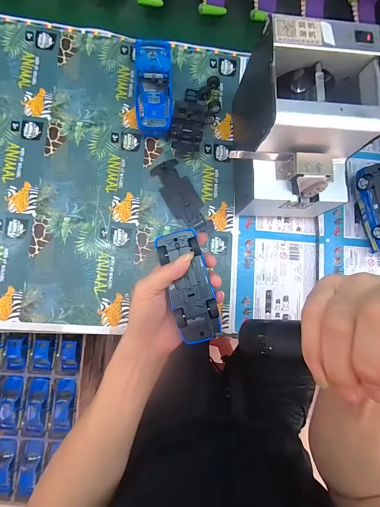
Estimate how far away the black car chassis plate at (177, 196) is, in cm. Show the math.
Opposite edges: (165, 161), (208, 234)
Physical size ~ 12.5 cm
Size in the image = sqrt((208 - 165)**2 + (234 - 161)**2) = 85 px
Focal length ~ 250 px
Distance from the camera = focal length * physical size / size in the image = 250 * 12.5 / 85 = 36.8 cm
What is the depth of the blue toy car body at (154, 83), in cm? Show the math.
Opposite edges: (154, 41), (153, 137)
Physical size ~ 14.1 cm
Size in the image = sqrt((154 - 153)**2 + (137 - 41)**2) = 96 px
Distance from the camera = focal length * physical size / size in the image = 250 * 14.1 / 96 = 36.7 cm
